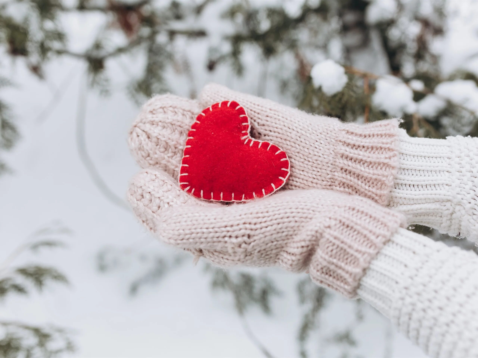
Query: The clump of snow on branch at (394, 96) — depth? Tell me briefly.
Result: The z-distance from the camera to the clump of snow on branch at (394, 96) is 568mm.
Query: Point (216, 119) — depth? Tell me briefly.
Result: The z-distance from the camera to point (216, 119) is 468mm.
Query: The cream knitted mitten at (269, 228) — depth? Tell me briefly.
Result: The z-distance from the camera to the cream knitted mitten at (269, 228) is 416mm.
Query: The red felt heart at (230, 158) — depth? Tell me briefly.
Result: The z-distance from the camera to the red felt heart at (230, 158) is 460mm.
